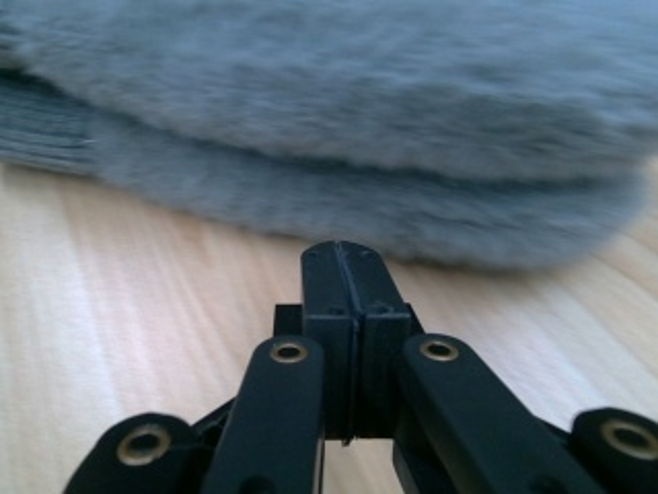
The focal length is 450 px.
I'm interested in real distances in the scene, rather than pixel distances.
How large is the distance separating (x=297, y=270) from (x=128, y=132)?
2.79 inches

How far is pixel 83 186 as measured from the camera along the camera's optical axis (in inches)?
6.30

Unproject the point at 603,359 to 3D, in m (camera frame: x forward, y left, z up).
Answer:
(0.129, -0.076, -0.031)

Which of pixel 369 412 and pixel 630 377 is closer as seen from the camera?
pixel 369 412

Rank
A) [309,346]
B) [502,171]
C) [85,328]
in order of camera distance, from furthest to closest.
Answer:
[85,328], [502,171], [309,346]

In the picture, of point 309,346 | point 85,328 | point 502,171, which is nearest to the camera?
point 309,346

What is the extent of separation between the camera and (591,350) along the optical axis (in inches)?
5.12

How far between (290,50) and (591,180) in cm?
8.1

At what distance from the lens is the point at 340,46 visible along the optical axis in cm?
10.7

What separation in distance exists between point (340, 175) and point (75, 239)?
9.7cm

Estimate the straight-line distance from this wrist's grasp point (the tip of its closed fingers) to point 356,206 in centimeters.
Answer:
2.0

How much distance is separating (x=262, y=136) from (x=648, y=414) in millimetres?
125

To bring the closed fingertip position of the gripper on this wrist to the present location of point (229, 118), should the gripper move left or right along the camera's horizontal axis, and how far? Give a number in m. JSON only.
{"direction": "left", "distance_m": 0.028}

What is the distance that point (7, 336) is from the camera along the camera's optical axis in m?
0.132

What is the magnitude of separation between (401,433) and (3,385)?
0.391 ft

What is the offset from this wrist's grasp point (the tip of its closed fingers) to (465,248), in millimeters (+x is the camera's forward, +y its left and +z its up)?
(13, -36, 6)

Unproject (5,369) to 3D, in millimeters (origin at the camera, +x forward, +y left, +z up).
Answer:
(126, 97, -37)

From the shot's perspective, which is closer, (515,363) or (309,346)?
(309,346)

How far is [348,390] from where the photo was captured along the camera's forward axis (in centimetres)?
7.7

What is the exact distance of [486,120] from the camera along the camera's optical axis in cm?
10.7

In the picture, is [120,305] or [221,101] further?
[120,305]

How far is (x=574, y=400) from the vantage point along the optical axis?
123 millimetres

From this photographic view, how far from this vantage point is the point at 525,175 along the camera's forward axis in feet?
0.391

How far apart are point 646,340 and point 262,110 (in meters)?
0.124

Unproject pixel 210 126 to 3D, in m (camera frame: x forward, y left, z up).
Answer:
(0.121, 0.033, 0.033)

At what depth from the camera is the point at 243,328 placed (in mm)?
133

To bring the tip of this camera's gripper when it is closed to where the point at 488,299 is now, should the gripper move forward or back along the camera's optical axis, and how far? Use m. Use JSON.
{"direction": "forward", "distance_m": 0.025}
